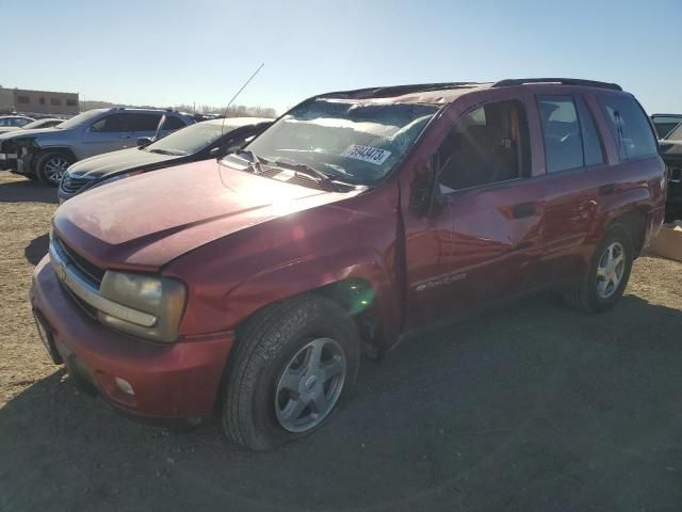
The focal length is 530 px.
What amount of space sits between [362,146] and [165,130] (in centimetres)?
885

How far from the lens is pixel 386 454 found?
265cm

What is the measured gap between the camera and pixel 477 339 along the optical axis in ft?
13.1

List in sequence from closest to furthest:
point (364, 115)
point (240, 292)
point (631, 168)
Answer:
point (240, 292)
point (364, 115)
point (631, 168)

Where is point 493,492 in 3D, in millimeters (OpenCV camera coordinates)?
(704, 1087, 2430)

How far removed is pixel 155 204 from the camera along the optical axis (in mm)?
2756

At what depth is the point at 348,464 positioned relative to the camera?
2.57 metres

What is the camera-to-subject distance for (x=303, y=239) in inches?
95.2

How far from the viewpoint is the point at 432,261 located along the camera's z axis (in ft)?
9.66

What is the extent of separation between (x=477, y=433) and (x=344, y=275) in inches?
46.3

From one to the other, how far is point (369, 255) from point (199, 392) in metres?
1.02

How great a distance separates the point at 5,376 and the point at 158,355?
1.63 m

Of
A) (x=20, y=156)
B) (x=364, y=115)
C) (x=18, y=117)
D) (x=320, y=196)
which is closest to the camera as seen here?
(x=320, y=196)

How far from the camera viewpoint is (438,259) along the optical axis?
2971 millimetres

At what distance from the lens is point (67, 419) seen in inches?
110

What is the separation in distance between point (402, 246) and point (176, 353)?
4.14 feet

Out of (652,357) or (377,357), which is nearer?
(377,357)

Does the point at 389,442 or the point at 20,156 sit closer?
the point at 389,442

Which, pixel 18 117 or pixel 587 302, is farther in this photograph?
pixel 18 117

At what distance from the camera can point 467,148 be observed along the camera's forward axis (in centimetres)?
346

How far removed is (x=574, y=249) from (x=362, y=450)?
7.62 ft

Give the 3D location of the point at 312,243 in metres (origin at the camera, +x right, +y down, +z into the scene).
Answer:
(-0.13, -0.06, 2.44)

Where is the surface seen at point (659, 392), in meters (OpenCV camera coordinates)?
(2.05, 0.88, 3.40)
